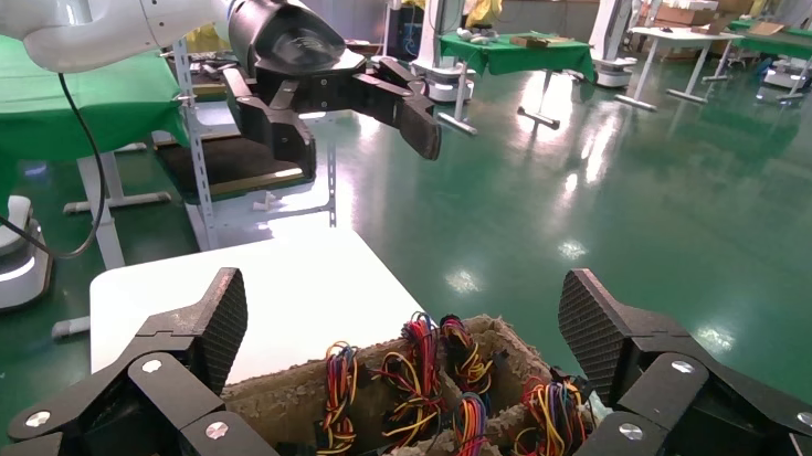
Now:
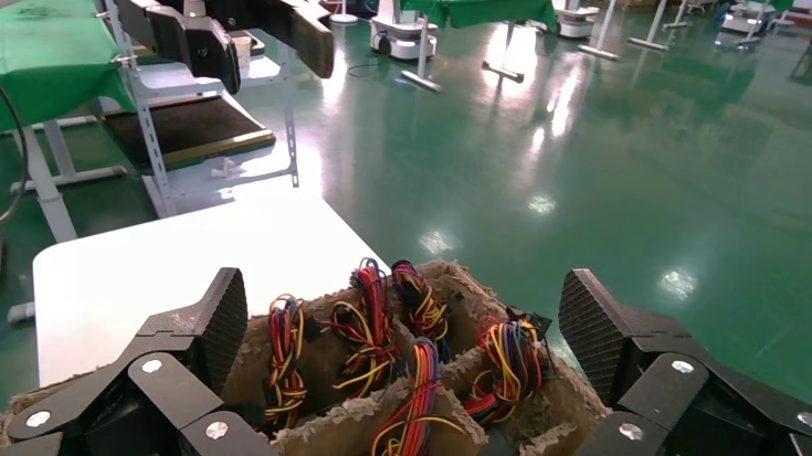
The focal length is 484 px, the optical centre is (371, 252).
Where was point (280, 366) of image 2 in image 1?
[334, 410]
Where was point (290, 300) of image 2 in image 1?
[345, 348]
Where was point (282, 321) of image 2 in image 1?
[339, 368]
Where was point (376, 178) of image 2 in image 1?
[409, 216]
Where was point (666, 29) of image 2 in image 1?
[705, 81]
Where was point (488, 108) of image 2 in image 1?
[523, 153]
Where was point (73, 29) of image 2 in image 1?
[139, 67]
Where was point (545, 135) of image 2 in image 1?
[578, 182]
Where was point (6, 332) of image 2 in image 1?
[48, 347]
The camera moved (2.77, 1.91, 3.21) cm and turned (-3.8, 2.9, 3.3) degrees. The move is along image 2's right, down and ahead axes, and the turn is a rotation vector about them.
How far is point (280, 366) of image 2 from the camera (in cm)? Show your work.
In image 1: (334, 410)
Lens distortion: small
With the camera's turn undone = (334, 410) rotated by (3.8, -2.9, -3.3) degrees = (318, 378)
Disparity in x = 318 - 280 = 38 px
Pixels from centre = 318 - 371 = -53 px
Depth = (focal length * move right - pixels from centre * move ahead) / disparity = (484 * 2.77 - (-53) * 3.21) / 38 = (1340.68 - (-170.13)) / 38 = 1510.81 / 38 = 39.8 cm
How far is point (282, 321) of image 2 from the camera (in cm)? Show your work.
In image 1: (339, 368)
Lens distortion: small
With the camera's turn undone = (339, 368) rotated by (3.8, -2.9, -3.3) degrees = (321, 337)
Disparity in x = 321 - 282 = 39 px
Pixels from centre = 321 - 371 = -50 px
Depth = (focal length * move right - pixels from centre * move ahead) / disparity = (484 * 2.77 - (-50) * 3.21) / 39 = (1340.68 - (-160.5)) / 39 = 1501.18 / 39 = 38.5 cm
